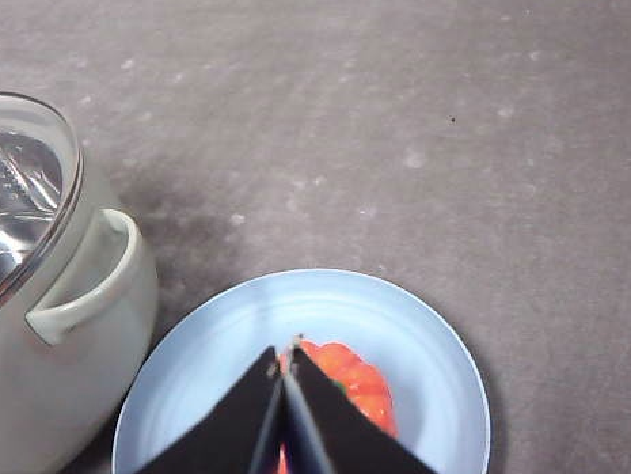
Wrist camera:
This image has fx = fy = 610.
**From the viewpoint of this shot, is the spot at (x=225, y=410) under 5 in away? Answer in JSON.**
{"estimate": true}

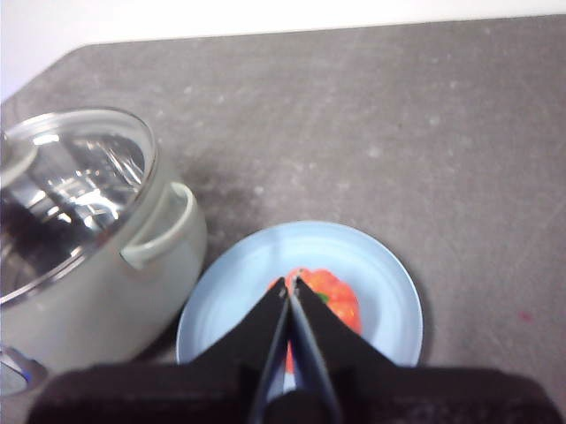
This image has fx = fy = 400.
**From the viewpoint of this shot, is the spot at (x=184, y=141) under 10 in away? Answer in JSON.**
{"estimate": false}

